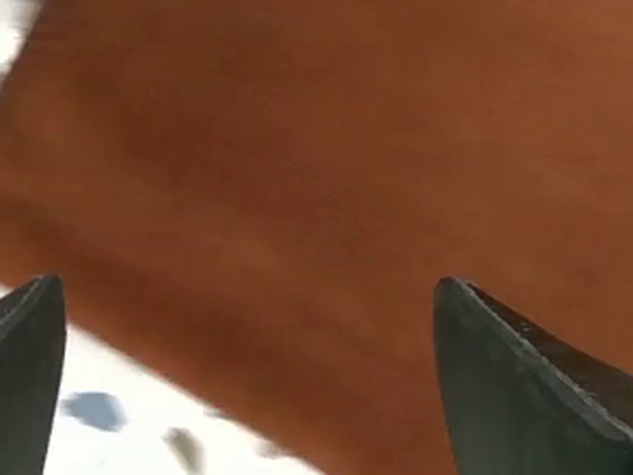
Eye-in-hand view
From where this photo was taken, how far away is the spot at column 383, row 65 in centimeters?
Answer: 21cm
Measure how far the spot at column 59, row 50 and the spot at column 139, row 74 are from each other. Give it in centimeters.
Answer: 2cm
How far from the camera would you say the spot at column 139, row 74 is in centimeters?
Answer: 22cm
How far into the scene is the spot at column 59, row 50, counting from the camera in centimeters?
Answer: 21cm
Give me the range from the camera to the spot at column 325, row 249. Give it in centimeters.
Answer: 23cm
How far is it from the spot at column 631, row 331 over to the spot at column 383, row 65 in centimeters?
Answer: 9cm
